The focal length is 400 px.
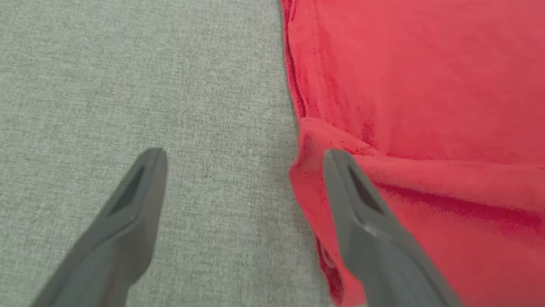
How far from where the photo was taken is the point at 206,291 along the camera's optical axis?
0.142 m

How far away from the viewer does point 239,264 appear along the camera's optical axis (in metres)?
0.148

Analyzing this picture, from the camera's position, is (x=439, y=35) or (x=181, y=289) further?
(x=439, y=35)

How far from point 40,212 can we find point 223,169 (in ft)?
0.240

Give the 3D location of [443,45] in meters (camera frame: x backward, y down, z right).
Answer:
(-0.225, -0.060, 0.094)

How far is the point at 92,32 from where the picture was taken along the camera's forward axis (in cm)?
18.7

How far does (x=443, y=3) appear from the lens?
9.59 inches

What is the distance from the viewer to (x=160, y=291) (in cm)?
13.8

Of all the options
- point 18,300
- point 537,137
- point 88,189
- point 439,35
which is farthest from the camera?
point 439,35

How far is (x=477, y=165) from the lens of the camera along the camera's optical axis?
0.602ft

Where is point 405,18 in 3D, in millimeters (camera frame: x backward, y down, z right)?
(-231, -77, 75)

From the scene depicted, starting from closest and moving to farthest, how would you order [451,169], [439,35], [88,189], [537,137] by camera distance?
[88,189] → [451,169] → [537,137] → [439,35]

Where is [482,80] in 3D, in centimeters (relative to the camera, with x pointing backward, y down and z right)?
(-21.6, -3.8, 11.0)

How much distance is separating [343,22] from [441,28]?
0.061m

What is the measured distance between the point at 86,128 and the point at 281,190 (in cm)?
8.7

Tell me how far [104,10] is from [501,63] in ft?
0.710

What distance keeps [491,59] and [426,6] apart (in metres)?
0.048

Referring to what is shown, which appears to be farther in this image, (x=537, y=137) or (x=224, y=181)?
(x=537, y=137)

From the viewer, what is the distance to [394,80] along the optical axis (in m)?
0.203

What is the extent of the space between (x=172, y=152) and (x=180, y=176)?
1.2cm

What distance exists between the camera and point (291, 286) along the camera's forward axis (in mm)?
148

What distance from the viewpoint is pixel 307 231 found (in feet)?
0.519
